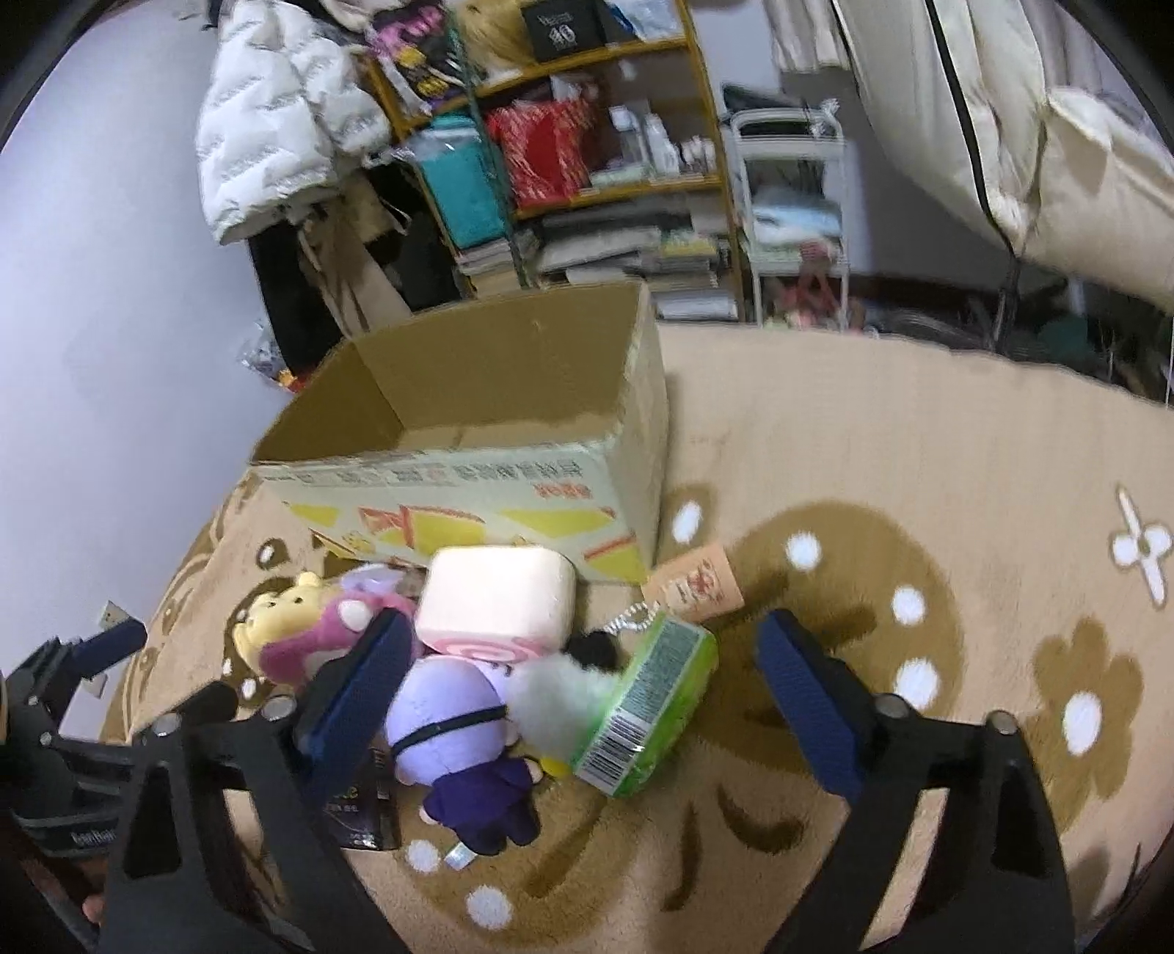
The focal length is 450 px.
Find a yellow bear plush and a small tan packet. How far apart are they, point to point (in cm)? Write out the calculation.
Yellow bear plush: at (276, 613), depth: about 24.9 cm
Small tan packet: at (698, 588), depth: about 22.8 cm
Gap across the image: about 27.2 cm
Depth gap = 24.9 - 22.8 = 2.1 cm
Total distance = sqrt(gap across the image^2 + depth gap^2) = sqrt(27.2^2 + 2.1^2) = 27.3 cm
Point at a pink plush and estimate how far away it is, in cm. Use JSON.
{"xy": [323, 646], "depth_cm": 21.3}
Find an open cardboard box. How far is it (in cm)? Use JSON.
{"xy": [470, 470], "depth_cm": 19.1}
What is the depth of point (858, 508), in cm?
23.5
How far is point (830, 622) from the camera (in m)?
0.200
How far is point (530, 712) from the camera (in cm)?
18.2
